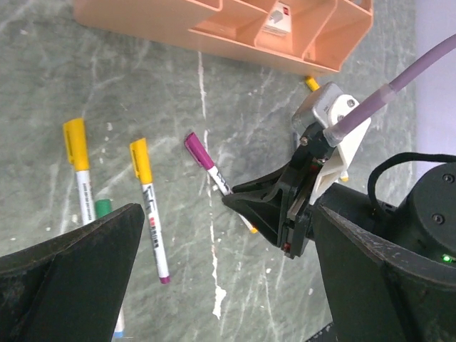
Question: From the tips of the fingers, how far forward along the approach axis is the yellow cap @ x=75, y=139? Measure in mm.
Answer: 91 mm.

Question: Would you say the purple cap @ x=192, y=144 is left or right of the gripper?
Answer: Left.

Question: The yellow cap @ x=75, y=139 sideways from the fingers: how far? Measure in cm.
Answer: 12.4 cm left.

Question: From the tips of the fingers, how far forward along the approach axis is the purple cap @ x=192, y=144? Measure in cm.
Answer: 14.0 cm.

